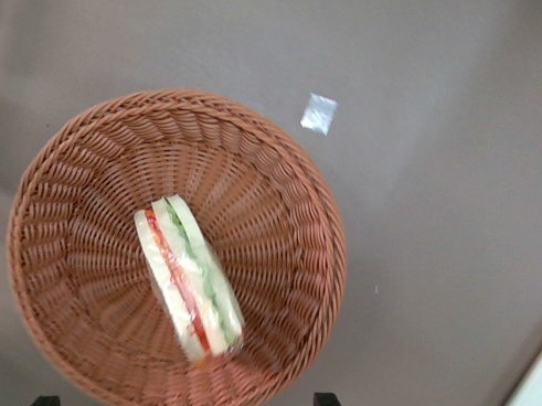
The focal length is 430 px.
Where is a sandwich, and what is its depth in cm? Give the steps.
Pixel: (194, 287)
Edge pixels: (159, 291), (220, 265)
Size in the image = sqrt((220 - 159)^2 + (291 - 265)^2) = 66 px
Real size: about 5.2 cm
Depth = focal length * real size / size in the image = 430 * 5.2 / 66 = 33.9 cm
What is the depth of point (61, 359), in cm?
39.0
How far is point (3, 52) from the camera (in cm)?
39.3
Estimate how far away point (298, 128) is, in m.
0.39
